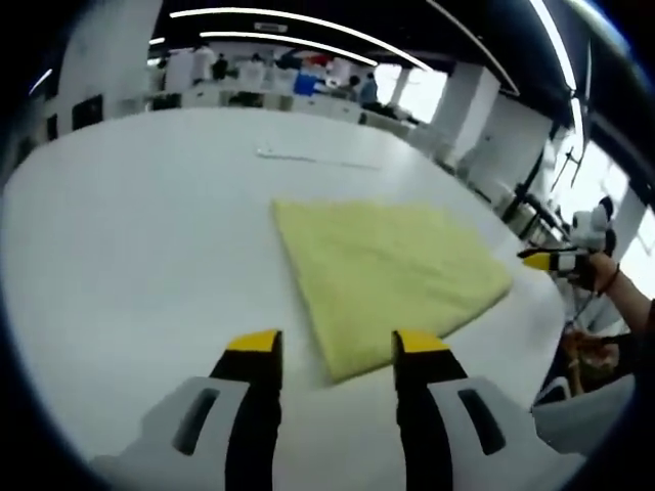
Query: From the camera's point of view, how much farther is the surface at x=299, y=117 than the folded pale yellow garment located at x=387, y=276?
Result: 56.6 cm
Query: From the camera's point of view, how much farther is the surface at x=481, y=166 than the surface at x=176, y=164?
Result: 321.9 cm
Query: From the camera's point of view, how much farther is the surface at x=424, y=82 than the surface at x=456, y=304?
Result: 386.2 cm
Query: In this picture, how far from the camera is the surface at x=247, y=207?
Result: 25.7 cm
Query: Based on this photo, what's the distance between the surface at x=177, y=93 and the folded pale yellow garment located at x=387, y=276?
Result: 233.6 cm
